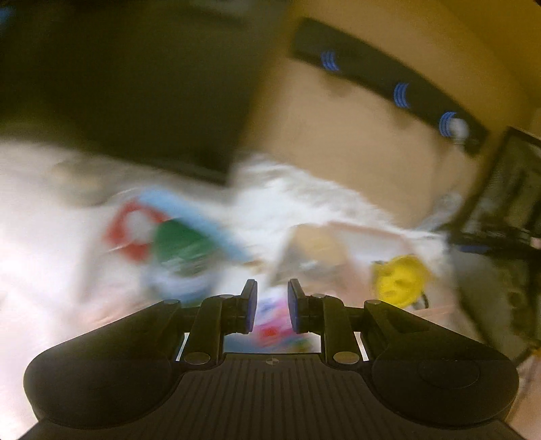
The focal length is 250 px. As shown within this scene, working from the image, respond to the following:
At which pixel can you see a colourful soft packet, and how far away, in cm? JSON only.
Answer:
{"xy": [274, 328], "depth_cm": 24.8}

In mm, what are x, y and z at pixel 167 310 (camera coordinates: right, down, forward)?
(-38, 31, 82)

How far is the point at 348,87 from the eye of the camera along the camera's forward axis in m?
0.408

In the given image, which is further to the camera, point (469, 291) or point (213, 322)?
point (469, 291)

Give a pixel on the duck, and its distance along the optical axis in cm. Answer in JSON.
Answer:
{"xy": [399, 281], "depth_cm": 41.0}

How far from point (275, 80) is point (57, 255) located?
43.1 centimetres

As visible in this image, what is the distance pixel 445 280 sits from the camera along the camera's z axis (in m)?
0.461

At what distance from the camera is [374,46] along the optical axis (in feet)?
1.141

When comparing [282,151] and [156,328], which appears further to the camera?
[282,151]

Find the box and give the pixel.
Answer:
(338,234)

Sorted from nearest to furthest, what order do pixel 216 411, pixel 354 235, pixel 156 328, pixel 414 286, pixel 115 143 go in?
pixel 216 411 < pixel 156 328 < pixel 115 143 < pixel 414 286 < pixel 354 235

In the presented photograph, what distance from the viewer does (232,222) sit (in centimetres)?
41.8

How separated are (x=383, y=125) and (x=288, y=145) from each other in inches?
7.86

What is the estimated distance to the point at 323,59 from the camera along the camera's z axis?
1.205ft

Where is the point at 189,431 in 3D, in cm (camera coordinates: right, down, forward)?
(-1.7, 4.1, 3.6)

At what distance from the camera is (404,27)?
1.061ft

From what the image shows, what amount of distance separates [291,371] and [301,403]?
0.011 meters

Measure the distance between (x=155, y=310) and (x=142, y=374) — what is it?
0.034 meters

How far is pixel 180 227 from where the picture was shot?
249 millimetres

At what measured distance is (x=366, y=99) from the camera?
0.419 metres
